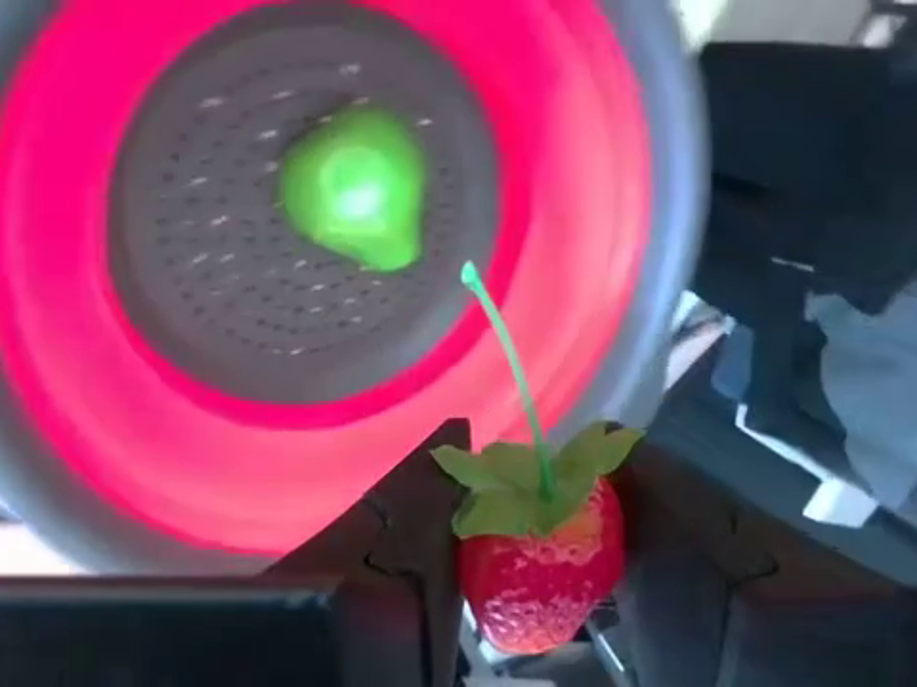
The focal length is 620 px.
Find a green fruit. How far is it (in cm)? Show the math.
Location: (356, 186)
Opposite edges: (346, 255), (359, 107)
Size in pixels = √((359 − 346)² + (255 − 107)²) = 149 px
True size ≈ 4.9 cm
Distance = focal length × true size ÷ size in pixels = 620 × 4.9 ÷ 149 = 20.4 cm
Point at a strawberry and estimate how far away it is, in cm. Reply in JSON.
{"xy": [537, 554], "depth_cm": 8.1}
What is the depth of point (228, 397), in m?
0.214
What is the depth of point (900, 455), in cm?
51.3
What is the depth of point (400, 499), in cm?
7.5
